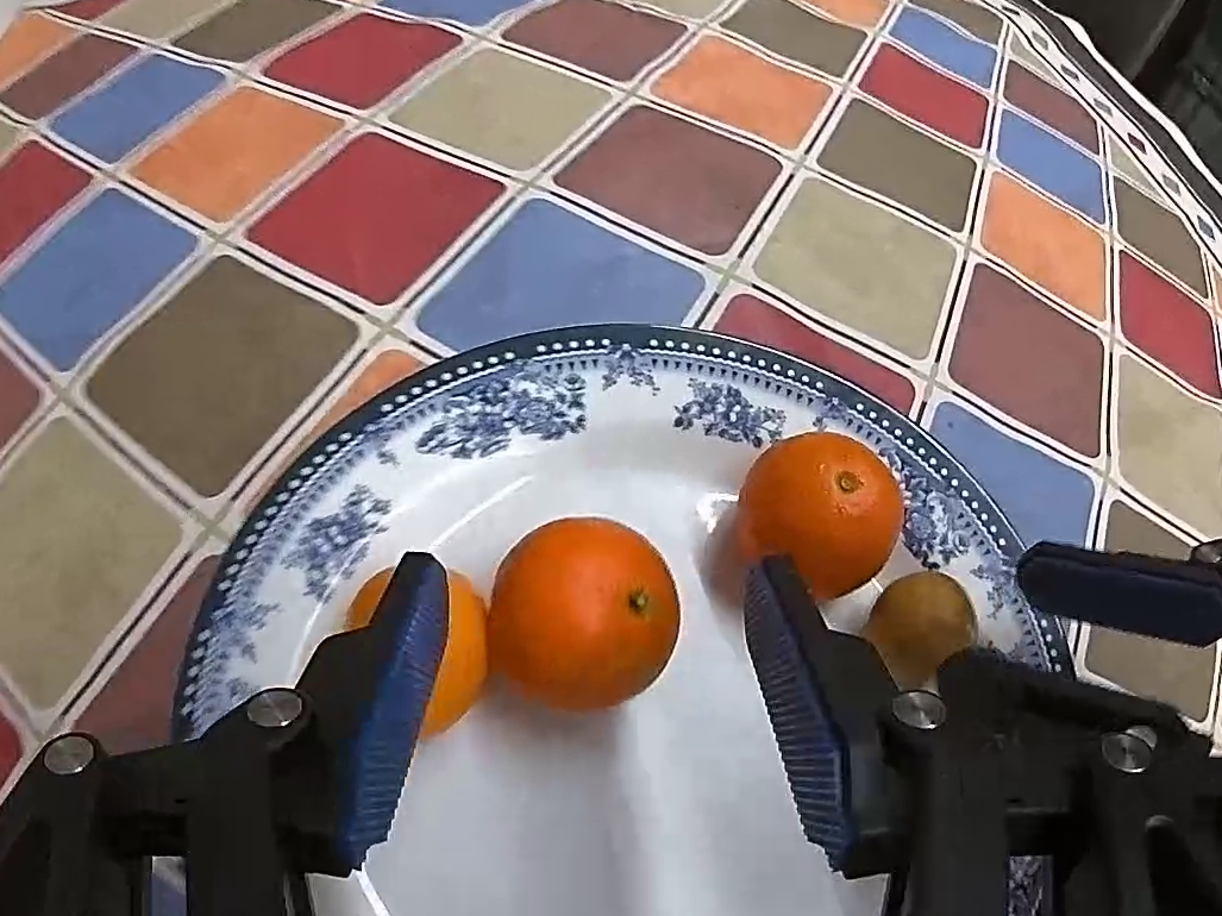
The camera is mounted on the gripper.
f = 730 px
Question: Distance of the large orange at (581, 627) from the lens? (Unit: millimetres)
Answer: about 135 millimetres

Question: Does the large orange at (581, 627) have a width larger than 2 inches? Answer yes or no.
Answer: no

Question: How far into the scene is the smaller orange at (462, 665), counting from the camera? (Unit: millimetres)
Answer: about 136 millimetres

